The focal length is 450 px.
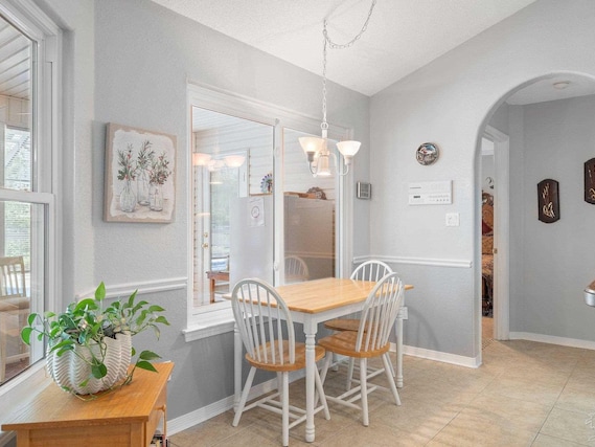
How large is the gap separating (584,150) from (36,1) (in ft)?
14.9

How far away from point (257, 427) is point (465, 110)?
116 inches

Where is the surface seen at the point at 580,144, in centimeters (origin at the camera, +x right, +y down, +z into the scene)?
(275, -76, 427)

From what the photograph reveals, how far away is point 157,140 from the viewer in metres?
2.52

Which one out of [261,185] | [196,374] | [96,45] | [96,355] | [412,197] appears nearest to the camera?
[96,355]

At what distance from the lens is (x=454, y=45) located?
150 inches

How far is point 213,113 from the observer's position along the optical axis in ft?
9.82

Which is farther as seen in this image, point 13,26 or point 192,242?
point 192,242

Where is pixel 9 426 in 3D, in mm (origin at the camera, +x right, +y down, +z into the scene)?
(-818, 577, 1295)

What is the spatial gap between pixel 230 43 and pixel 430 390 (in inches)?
110

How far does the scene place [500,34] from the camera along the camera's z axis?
361 centimetres

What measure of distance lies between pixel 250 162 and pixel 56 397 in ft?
7.10

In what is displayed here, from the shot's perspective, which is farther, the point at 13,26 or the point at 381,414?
the point at 381,414

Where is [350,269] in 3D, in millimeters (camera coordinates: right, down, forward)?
(494, 425, 4121)

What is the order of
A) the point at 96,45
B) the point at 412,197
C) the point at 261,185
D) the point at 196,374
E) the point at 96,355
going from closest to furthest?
the point at 96,355, the point at 96,45, the point at 196,374, the point at 261,185, the point at 412,197

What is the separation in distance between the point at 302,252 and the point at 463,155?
1.60m

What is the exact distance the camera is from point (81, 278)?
6.78 ft

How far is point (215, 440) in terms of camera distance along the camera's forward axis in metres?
2.53

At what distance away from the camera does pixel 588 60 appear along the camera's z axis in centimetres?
321

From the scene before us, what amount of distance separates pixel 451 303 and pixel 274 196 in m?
1.81

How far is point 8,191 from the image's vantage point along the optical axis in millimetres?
1593

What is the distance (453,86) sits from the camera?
152 inches

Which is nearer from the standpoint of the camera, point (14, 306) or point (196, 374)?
point (14, 306)
